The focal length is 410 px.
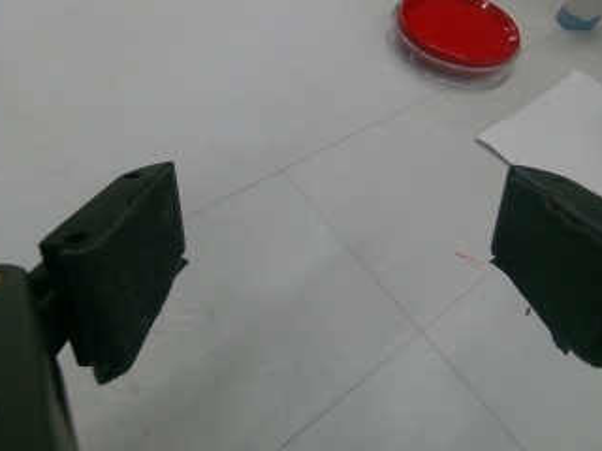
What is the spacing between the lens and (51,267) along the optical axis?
72mm

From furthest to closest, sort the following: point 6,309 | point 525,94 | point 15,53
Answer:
point 525,94
point 15,53
point 6,309

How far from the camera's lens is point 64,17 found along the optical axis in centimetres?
22.9

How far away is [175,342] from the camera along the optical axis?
142 millimetres

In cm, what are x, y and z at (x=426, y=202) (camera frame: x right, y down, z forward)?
(5.8, -1.1, 18.7)

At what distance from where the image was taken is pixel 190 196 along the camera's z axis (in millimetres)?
175

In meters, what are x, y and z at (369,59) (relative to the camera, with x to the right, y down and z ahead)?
(0.041, -0.098, 0.240)

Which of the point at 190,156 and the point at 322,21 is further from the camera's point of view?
the point at 322,21

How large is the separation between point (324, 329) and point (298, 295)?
0.02 metres

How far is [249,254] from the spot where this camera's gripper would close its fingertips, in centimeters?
6.5

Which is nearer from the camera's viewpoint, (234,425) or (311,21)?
(234,425)

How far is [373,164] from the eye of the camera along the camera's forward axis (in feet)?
0.64

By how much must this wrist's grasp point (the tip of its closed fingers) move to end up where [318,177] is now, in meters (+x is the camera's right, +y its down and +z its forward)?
(0.001, -0.018, 0.081)

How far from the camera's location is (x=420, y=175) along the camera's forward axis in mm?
196

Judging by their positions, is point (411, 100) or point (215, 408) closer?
point (215, 408)

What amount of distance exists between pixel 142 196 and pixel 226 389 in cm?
7.8

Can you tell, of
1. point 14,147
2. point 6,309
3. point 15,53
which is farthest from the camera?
point 15,53

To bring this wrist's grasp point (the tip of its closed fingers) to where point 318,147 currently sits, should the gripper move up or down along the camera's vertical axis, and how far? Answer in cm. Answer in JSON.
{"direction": "up", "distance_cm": 3.3}

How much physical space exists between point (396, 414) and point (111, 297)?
0.341 feet

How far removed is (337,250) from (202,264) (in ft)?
0.18

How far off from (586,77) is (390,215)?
0.18 m

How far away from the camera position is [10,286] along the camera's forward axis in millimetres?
68

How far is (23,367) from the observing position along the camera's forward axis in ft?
0.17

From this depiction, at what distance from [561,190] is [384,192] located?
0.359ft

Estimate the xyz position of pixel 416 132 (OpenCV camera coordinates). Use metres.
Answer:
(0.060, -0.049, 0.211)

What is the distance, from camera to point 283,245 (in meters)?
0.17

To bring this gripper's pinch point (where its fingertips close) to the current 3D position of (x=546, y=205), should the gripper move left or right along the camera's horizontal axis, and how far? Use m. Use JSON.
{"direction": "right", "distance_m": 0.041}
